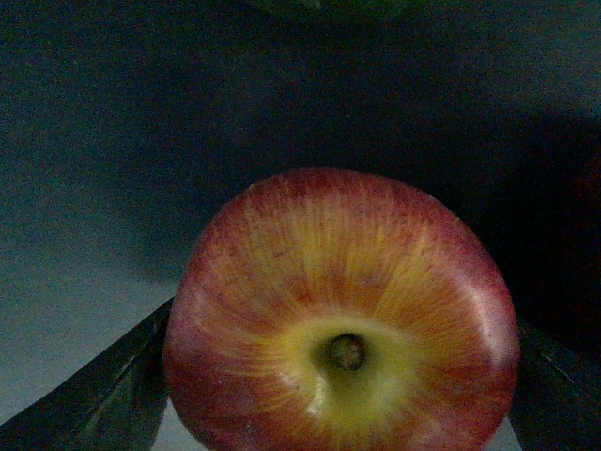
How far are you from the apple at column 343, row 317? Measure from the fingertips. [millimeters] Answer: Approximately 34 millimeters.
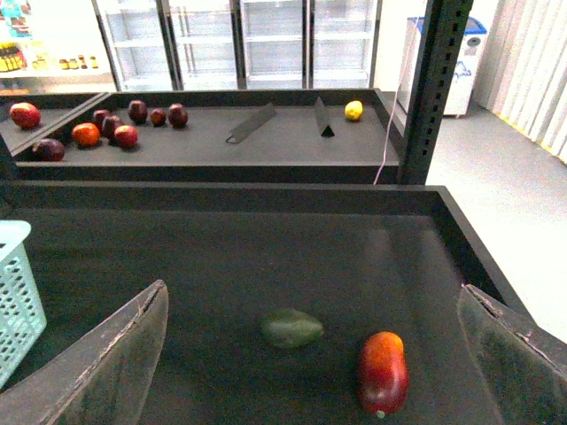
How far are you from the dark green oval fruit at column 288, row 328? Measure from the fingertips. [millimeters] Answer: Approximately 448 millimeters.
